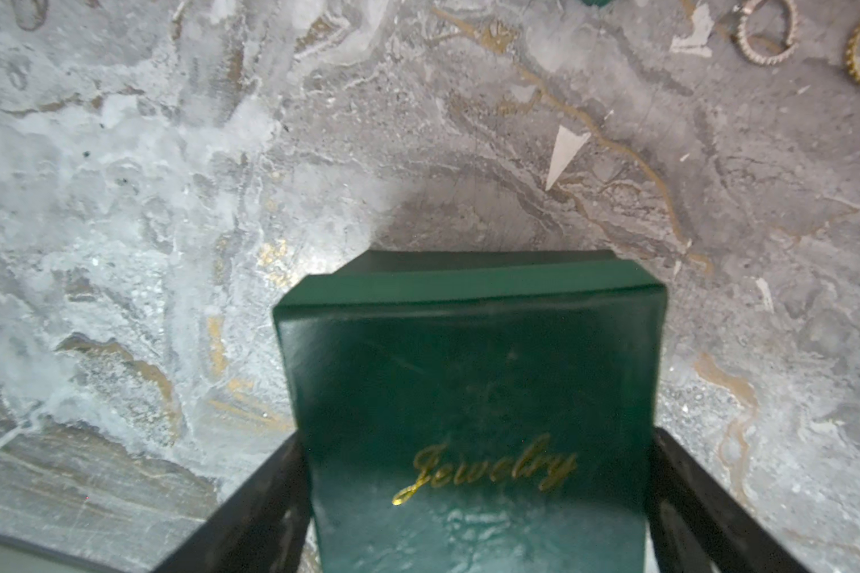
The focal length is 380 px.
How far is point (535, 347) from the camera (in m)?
0.082
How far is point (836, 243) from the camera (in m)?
0.126
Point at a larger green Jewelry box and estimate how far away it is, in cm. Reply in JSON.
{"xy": [472, 367], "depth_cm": 8.3}
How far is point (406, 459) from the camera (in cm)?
8.6
